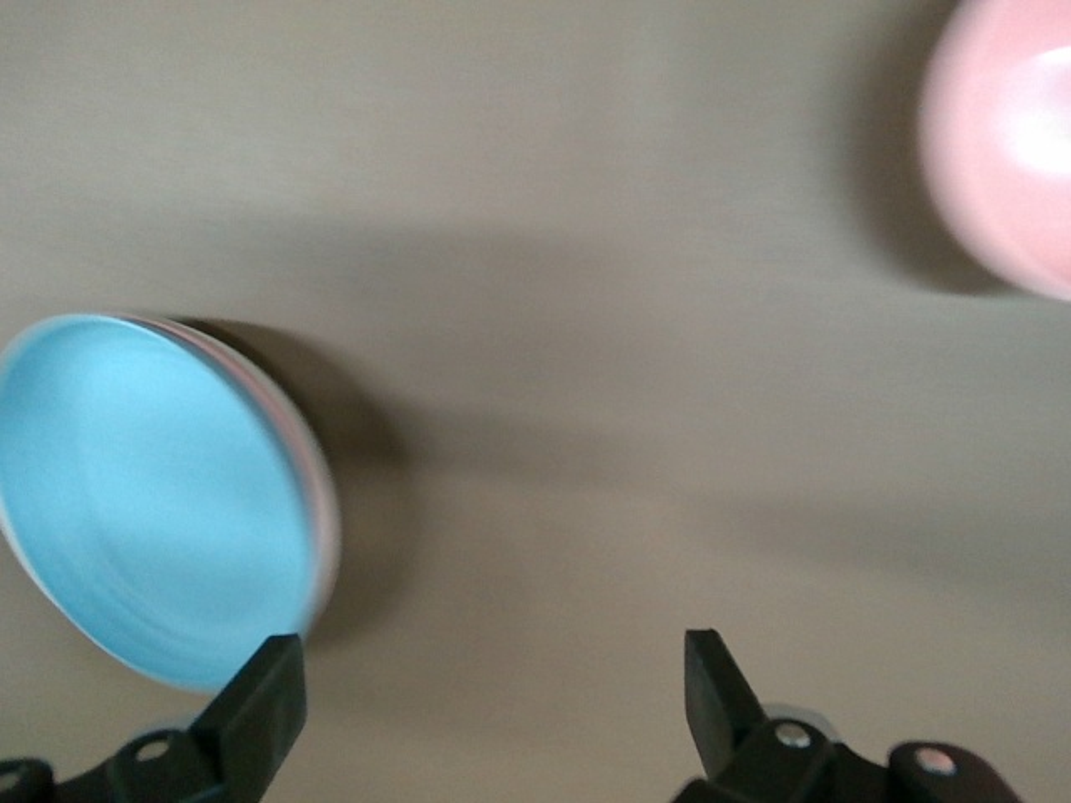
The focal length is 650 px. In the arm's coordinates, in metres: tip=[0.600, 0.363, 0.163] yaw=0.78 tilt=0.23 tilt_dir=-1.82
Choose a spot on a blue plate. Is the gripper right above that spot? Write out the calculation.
Blue plate: pixel (151, 502)
Spot straight below the gripper: (579, 446)
Error right in the image ≈ -0.243 m
Error up in the image ≈ -0.039 m
Image right, in the arm's axes = (cos(yaw), sin(yaw)) = (cos(0.78), sin(0.78)) = (0.711, 0.703)
Image up, in the arm's axes = (-sin(yaw), cos(yaw)) = (-0.703, 0.711)
Move = error right · image right + error up · image up = -0.243 · (0.711, 0.703) + (-0.039) · (-0.703, 0.711) = (-0.145, -0.199) m
Target = tip + move = (0.600, 0.363) + (-0.145, -0.199) = (0.455, 0.164) m
Length of the move = √((-0.145)² + (-0.199)²) = 0.246 m
Lined up (within 0.02 m)? 0.246 ≥ 0.02, so no
